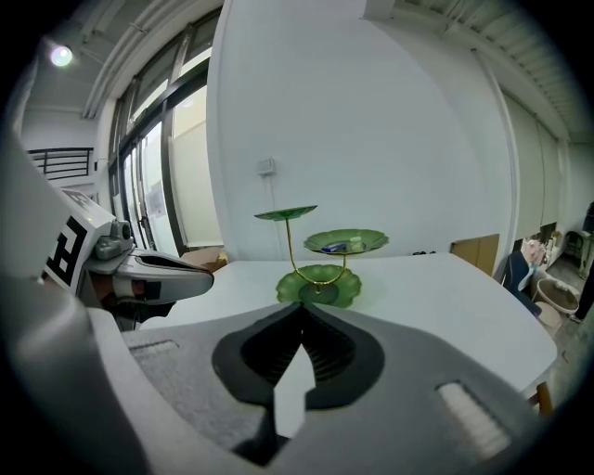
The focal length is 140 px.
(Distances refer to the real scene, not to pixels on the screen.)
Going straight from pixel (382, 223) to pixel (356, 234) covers 38.4 cm.
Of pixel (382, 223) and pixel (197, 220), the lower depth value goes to pixel (382, 223).
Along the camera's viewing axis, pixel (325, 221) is 70.7 cm out.
